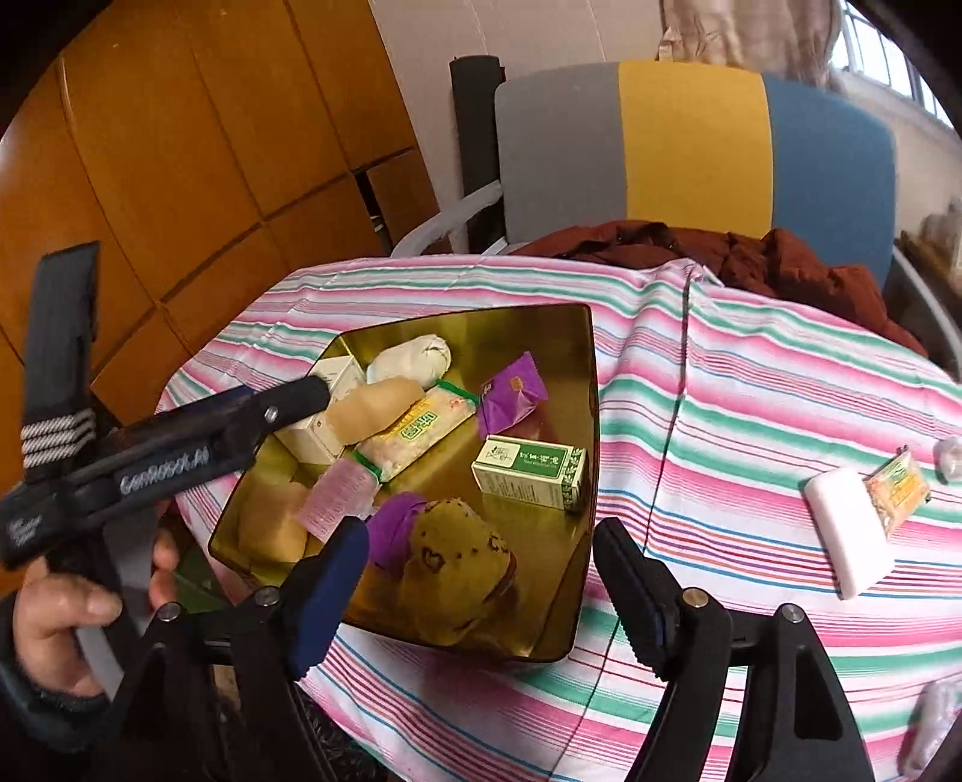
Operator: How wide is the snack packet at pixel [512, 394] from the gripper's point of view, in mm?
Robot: The snack packet at pixel [512, 394]: about 40 mm.
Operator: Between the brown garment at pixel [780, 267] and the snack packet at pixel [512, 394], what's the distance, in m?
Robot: The distance is about 0.601 m.
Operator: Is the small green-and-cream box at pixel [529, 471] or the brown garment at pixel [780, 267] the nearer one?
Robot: The small green-and-cream box is nearer.
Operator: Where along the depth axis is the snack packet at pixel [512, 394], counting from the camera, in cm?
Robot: About 27.5 cm from the camera.
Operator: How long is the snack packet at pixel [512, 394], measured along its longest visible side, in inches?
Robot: My estimate is 2.3 in.
